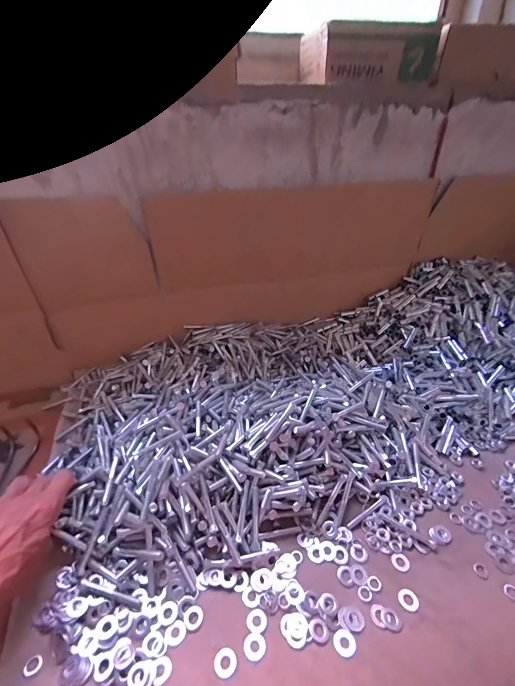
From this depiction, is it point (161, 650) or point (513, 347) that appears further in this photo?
point (513, 347)

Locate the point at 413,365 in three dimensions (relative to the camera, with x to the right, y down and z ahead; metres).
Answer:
(0.251, 0.036, 0.495)

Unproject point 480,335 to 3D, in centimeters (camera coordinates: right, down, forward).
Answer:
(38.2, -1.3, 52.7)

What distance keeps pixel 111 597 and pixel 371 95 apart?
0.694 meters

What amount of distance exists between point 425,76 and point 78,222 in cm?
57.1

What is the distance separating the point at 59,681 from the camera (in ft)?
0.776

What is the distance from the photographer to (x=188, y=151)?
1.412 ft

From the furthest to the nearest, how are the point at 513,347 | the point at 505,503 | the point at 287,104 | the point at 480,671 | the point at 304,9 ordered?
the point at 304,9, the point at 513,347, the point at 287,104, the point at 505,503, the point at 480,671

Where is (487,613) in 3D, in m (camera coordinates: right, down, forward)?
(0.201, 0.237, 0.269)

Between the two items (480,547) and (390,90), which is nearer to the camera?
(480,547)

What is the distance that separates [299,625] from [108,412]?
33.1cm

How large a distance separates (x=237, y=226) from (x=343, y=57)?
0.277 m

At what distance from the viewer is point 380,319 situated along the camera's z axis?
0.590 meters

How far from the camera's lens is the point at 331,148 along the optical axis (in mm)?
470

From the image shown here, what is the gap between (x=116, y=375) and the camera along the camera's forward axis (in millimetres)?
515

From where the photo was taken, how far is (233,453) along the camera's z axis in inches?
13.79

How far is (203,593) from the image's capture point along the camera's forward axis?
282mm

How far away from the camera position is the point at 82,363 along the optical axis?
53.8 cm

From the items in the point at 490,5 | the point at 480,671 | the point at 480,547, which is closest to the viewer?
the point at 480,671

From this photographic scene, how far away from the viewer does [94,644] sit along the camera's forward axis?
256 millimetres

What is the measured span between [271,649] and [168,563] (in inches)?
4.50

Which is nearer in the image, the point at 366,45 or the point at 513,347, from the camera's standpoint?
the point at 366,45

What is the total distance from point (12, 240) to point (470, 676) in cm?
67.1
